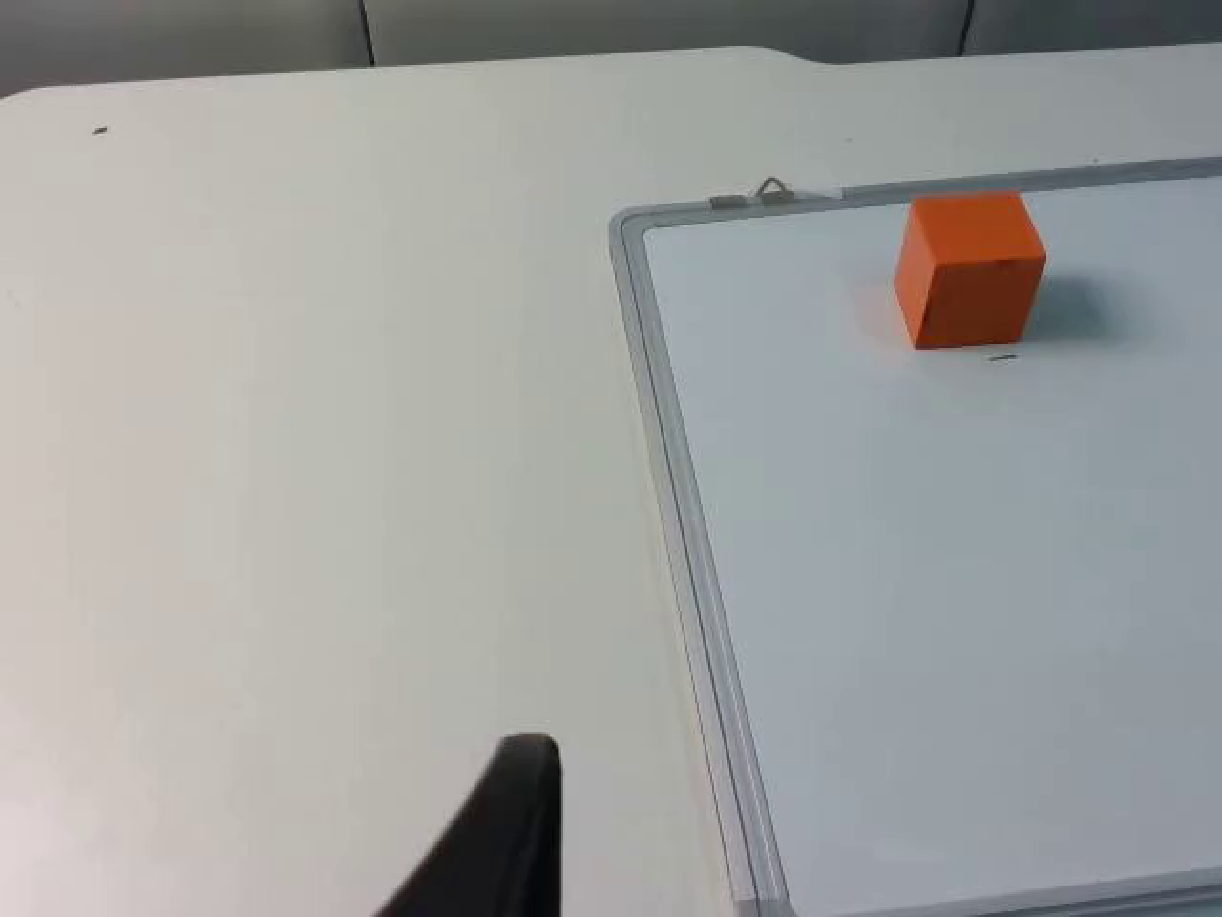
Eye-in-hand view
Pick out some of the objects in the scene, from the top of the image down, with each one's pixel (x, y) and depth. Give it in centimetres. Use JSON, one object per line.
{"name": "orange cube", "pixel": [970, 268], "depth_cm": 51.0}
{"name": "whiteboard", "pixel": [969, 598], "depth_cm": 45.6}

